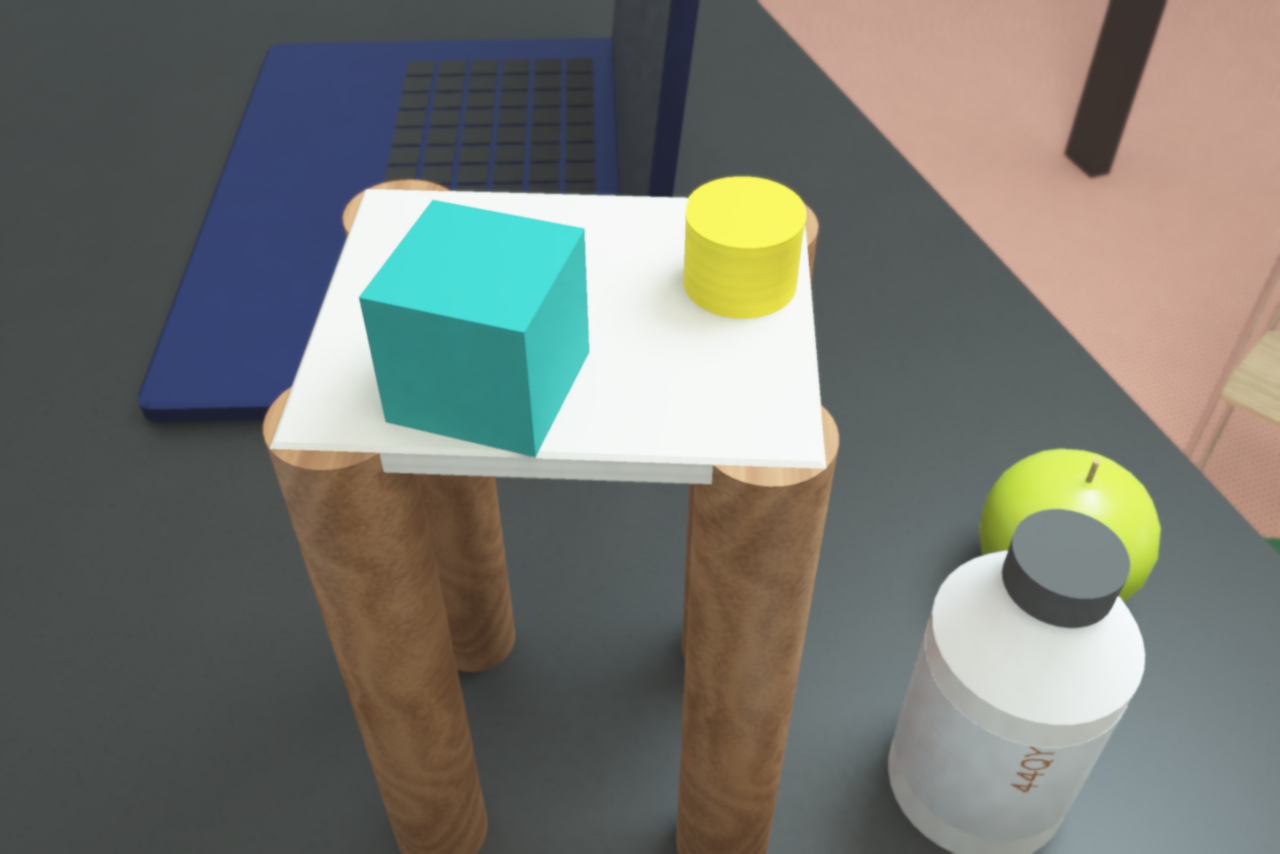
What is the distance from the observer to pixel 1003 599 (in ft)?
1.040

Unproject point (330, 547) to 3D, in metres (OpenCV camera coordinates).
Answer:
(-0.067, 0.026, 0.254)

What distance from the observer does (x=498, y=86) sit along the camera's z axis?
688mm

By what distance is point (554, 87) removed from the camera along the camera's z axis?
685 mm

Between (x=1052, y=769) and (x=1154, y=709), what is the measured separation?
10.3cm

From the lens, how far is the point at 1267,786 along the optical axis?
39.1cm

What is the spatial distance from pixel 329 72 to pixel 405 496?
51.6 centimetres

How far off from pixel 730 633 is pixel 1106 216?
7.165ft

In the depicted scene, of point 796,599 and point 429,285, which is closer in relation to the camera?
point 429,285

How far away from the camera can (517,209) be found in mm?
297

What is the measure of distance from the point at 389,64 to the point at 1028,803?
555 millimetres

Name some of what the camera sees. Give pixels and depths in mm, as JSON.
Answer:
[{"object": "cube", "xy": [479, 325], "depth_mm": 216}, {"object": "cap", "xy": [742, 247], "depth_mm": 253}]

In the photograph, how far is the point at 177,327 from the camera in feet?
1.760

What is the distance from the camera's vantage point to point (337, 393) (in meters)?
0.250

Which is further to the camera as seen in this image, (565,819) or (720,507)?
(565,819)

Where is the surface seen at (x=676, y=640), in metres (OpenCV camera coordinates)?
(0.013, 0.079, 0.432)

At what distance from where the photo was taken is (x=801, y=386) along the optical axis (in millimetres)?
252

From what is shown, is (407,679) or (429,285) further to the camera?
(407,679)
